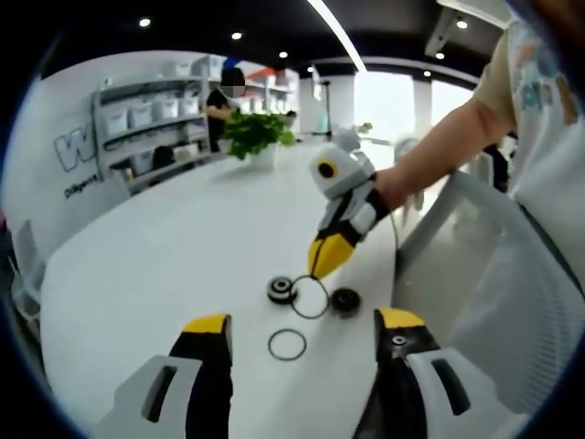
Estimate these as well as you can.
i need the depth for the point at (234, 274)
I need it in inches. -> 11.9
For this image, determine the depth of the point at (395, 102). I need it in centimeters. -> 378.4
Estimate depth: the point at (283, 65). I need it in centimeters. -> 348.3
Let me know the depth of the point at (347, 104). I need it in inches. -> 168.4
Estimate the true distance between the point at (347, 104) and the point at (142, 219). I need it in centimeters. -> 521.3
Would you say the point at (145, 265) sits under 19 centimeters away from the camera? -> No.
